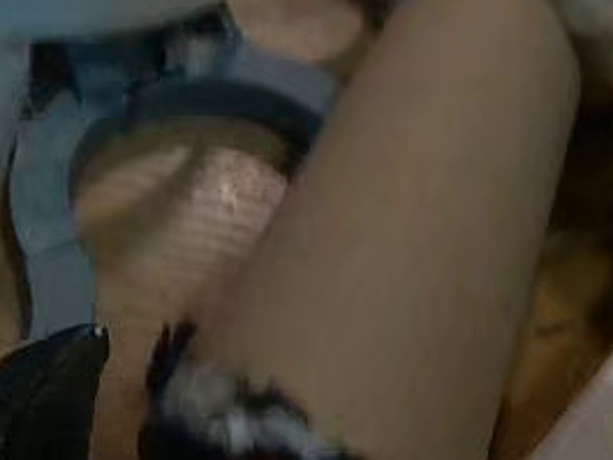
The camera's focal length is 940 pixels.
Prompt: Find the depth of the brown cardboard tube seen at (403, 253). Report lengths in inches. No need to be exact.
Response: 5 inches

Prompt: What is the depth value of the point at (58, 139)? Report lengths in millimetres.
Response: 155 millimetres

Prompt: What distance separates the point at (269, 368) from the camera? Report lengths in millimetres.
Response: 106 millimetres

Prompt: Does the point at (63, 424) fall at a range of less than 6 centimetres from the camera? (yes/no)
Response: no

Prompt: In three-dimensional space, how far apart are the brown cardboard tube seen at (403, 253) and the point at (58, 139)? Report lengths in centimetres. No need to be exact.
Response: 7 centimetres

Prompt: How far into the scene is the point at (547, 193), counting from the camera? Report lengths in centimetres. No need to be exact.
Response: 15 centimetres

